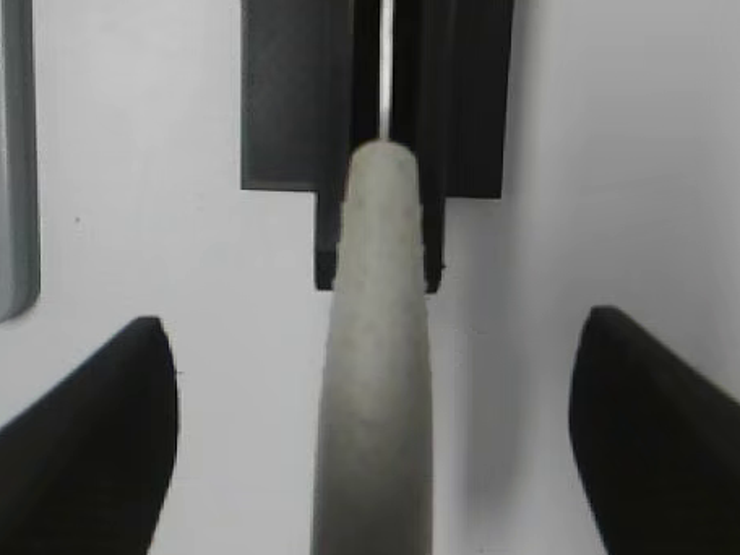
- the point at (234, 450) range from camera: 10.3 in
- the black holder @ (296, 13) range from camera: 8.7 in
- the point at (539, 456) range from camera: 10.3 in
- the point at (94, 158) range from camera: 9.3 in
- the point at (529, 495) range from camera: 10.5 in
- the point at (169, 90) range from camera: 9.0 in
